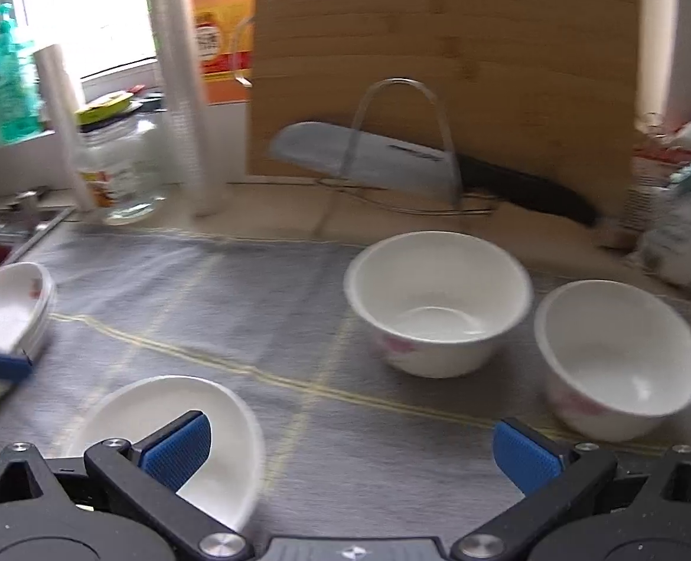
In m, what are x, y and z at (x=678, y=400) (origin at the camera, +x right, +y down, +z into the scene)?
(0.178, 0.060, 0.179)

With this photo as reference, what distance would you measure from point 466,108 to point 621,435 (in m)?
0.27

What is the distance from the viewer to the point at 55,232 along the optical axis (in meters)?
0.51

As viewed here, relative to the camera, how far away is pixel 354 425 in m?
0.25

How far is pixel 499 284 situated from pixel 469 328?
39 millimetres

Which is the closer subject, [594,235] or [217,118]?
[594,235]

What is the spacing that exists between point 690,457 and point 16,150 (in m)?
0.93

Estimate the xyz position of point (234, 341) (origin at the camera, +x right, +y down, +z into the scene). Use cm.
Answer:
(-8.1, 4.4, 31.1)

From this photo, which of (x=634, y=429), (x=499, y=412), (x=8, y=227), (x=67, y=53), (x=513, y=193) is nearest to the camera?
(x=634, y=429)

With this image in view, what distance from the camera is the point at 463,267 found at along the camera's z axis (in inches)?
11.79

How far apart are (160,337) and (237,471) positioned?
0.15m

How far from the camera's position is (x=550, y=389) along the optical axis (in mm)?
219

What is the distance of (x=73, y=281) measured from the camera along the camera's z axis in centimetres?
39.6

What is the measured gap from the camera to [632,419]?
0.18m

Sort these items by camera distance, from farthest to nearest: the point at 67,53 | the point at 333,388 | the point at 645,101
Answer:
the point at 67,53 > the point at 645,101 > the point at 333,388

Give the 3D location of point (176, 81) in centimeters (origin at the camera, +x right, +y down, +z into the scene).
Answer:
(-17.0, -20.5, 39.2)

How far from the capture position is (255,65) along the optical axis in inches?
15.00

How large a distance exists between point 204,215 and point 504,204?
32.9 centimetres

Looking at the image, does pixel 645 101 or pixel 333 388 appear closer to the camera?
pixel 333 388

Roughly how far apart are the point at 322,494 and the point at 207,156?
0.37m

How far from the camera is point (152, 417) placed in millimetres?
210

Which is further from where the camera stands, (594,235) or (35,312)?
(594,235)

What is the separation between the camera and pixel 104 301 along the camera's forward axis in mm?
355
